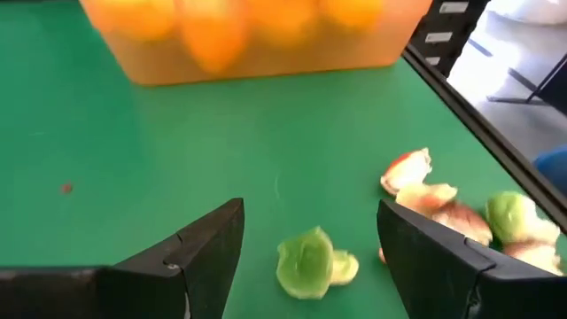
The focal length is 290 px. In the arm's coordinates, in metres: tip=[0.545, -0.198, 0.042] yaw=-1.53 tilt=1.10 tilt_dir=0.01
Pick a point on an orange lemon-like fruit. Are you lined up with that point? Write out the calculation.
Orange lemon-like fruit: pixel (213, 19)
Going straight down, the gripper lands at: (307, 240)
Offset right in the picture ≈ -0.060 m
Offset up in the picture ≈ 0.146 m
Picture right, in the arm's axes = (cos(yaw), sin(yaw)) = (cos(-1.53), sin(-1.53)) = (0.041, -0.999)
Picture up, in the arm's axes = (-sin(yaw), cos(yaw)) = (0.999, 0.041)
Move = offset right * picture right + offset up * picture up = -0.060 * (0.041, -0.999) + 0.146 * (0.999, 0.041) = (0.143, 0.066) m
Target = tip + move = (0.545, -0.198) + (0.143, 0.066) = (0.688, -0.132) m
Distance to move = sqrt(0.143^2 + 0.066^2) = 0.157 m
Lined up (within 0.02 m)? 0.157 >= 0.02, so no
